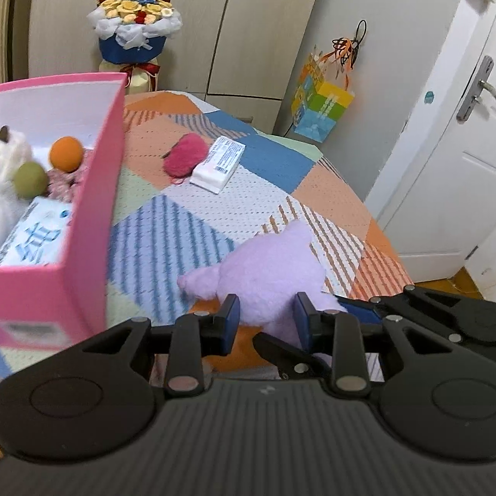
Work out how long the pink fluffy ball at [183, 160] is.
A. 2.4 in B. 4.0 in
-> A. 2.4 in
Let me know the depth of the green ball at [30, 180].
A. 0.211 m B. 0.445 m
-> A. 0.211 m
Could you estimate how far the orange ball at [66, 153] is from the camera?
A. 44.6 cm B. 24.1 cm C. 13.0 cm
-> B. 24.1 cm
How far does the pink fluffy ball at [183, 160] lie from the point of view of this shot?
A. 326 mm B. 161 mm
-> A. 326 mm
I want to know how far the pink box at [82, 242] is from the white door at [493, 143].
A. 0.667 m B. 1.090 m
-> B. 1.090 m
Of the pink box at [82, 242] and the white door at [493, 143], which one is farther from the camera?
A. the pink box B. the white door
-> B. the white door
